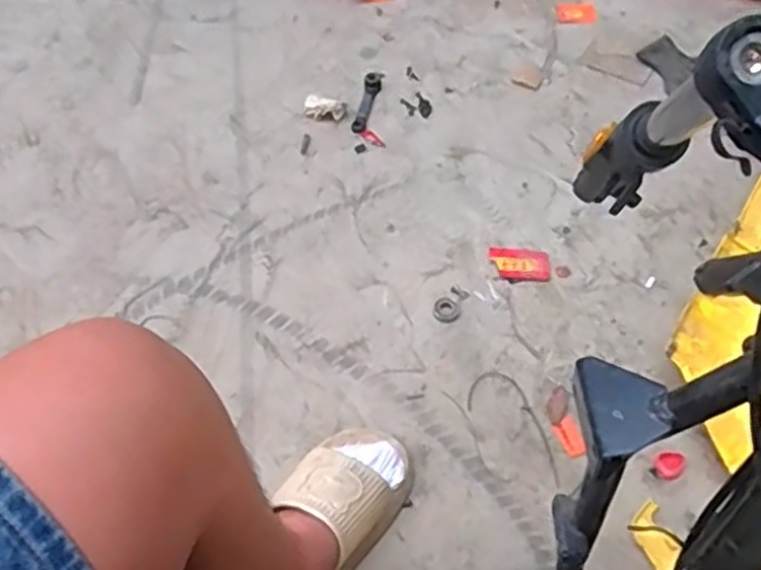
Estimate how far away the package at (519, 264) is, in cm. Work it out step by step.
Edges: (489, 259), (550, 262)
Physical size ~ 8.5 cm
Size in pixels = sqrt((550 - 489)**2 + (262 - 259)**2) = 61 px
Focal length ~ 750 px
Distance from the camera = focal length * physical size / size in pixels = 750 * 8.5 / 61 = 104.5 cm
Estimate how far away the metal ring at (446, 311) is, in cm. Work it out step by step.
Edges: (432, 310), (461, 310)
Physical size ~ 3.8 cm
Size in pixels = 461 - 432 = 29 px
Distance from the camera = focal length * physical size / size in pixels = 750 * 3.8 / 29 = 98.3 cm
